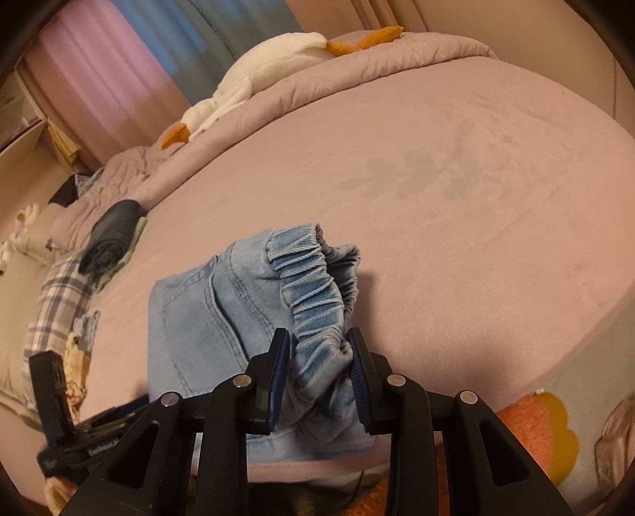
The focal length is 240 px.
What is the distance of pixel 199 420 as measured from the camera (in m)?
0.064

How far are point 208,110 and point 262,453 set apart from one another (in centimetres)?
99.4

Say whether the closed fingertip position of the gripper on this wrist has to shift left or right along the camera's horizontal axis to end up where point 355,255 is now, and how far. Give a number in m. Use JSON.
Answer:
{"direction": "right", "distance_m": 0.023}

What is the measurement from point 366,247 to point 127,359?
0.378 metres

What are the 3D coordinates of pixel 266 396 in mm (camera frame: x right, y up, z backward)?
(-17, -41, -74)

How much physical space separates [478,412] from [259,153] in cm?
51.3

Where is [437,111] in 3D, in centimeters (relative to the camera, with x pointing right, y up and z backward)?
(18.6, 25.0, -28.6)

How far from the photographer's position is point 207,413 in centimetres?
6.1

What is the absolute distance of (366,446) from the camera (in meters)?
0.114

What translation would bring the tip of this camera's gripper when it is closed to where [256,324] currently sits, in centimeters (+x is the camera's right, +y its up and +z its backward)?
(-3.7, 0.5, -1.4)

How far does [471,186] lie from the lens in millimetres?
190

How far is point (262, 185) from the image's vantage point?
1.168 ft

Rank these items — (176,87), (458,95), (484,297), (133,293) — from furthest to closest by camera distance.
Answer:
(176,87) > (133,293) > (458,95) > (484,297)

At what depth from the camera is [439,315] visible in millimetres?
147

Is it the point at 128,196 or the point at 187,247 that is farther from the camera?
the point at 128,196

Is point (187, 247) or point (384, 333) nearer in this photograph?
point (384, 333)

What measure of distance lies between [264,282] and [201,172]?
59.3 cm

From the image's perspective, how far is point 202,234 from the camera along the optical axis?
0.356m

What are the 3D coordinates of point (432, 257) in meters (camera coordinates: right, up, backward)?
(0.088, 0.012, -0.172)

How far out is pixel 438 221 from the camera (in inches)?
7.34

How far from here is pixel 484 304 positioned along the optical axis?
5.33 inches

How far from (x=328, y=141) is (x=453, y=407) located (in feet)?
1.253

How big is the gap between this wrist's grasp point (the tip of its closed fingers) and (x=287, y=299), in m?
0.028

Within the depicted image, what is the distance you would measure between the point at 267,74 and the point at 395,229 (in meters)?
0.724

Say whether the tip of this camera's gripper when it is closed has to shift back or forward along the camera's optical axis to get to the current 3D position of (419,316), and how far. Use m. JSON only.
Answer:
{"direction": "forward", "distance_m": 0.024}

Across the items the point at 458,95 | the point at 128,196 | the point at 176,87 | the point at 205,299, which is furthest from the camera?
the point at 176,87

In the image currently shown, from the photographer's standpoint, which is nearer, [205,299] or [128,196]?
[205,299]
